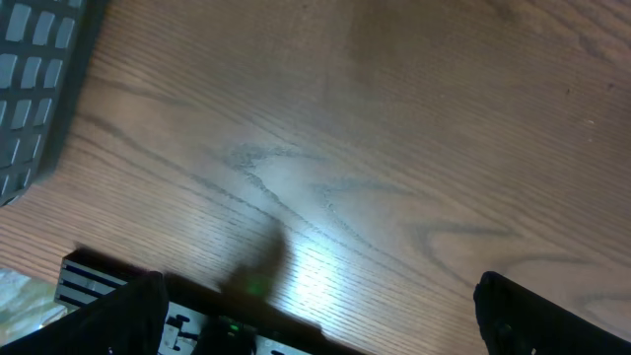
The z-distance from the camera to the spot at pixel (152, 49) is 31.3 cm.
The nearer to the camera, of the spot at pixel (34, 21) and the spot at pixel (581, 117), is the spot at pixel (34, 21).
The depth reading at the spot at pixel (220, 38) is 30.8 cm.
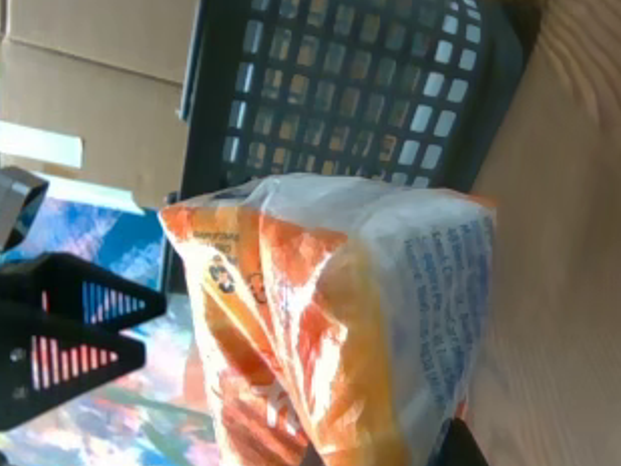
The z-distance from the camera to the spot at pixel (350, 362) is 7.5 cm.
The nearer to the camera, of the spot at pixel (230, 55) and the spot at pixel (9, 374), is the spot at pixel (9, 374).
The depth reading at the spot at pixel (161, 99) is 97.0 cm.
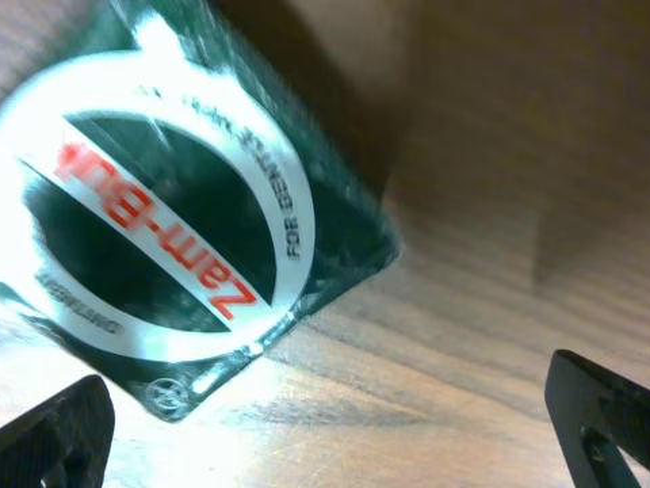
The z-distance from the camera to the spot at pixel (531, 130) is 9.9 cm.
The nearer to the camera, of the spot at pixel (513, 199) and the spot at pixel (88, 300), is the spot at pixel (88, 300).
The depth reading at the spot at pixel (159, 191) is 7.4 cm.
